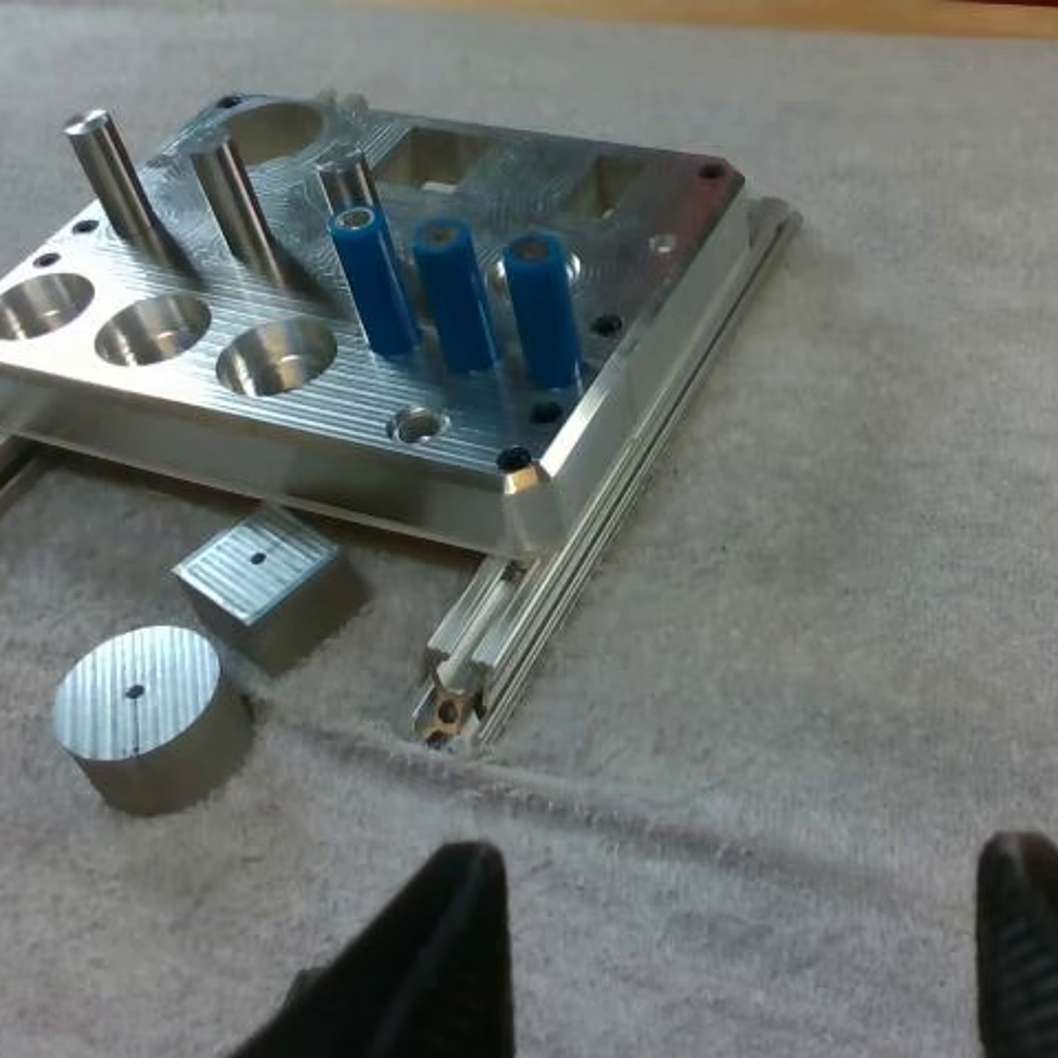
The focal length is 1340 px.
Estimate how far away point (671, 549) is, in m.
0.45
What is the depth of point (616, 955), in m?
0.35
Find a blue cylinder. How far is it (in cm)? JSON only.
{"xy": [446, 263], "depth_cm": 40.8}
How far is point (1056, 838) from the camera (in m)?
0.36
